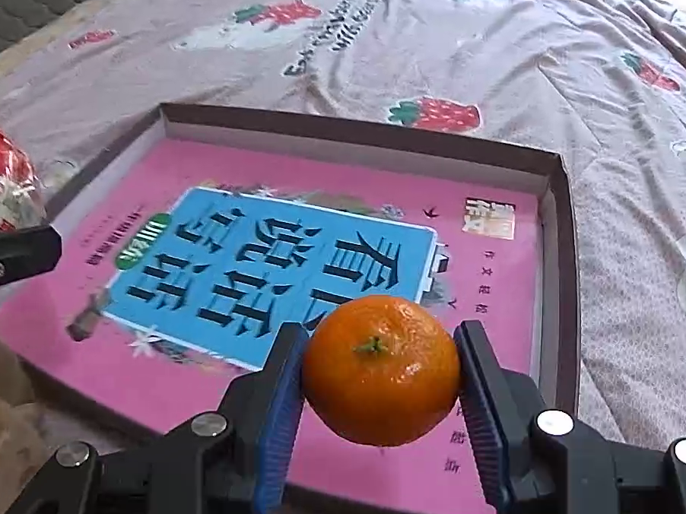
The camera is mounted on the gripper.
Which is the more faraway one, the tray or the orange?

the tray

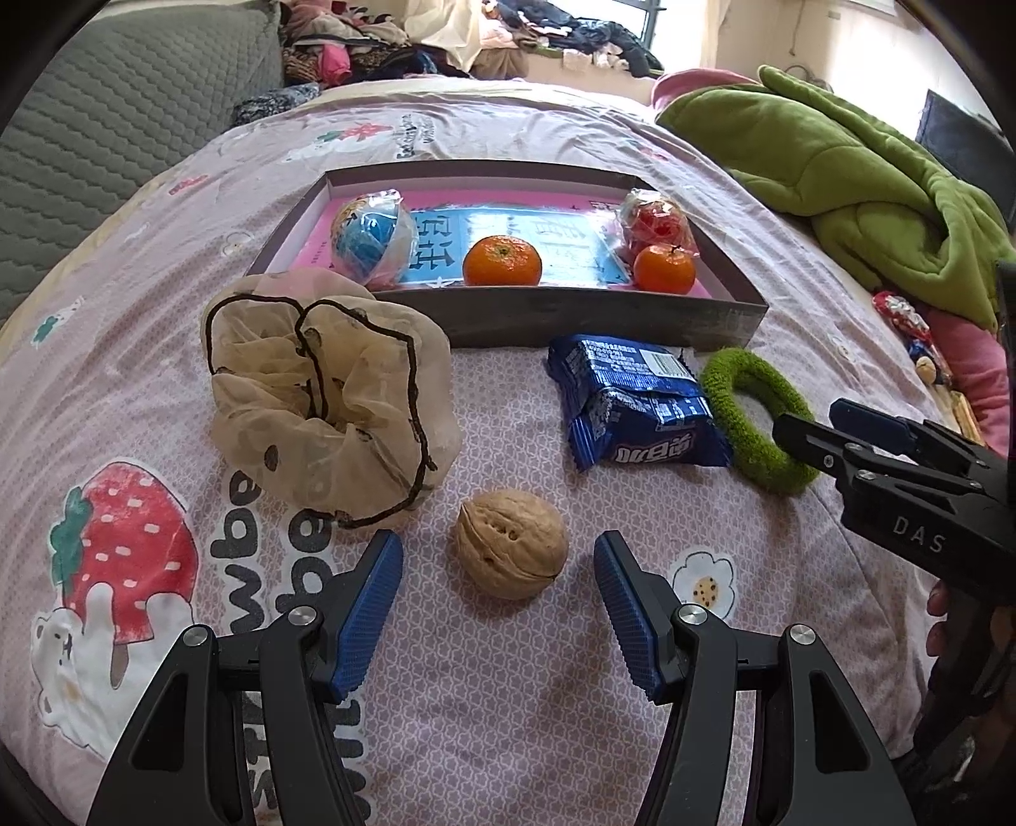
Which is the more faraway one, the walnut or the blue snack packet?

the blue snack packet

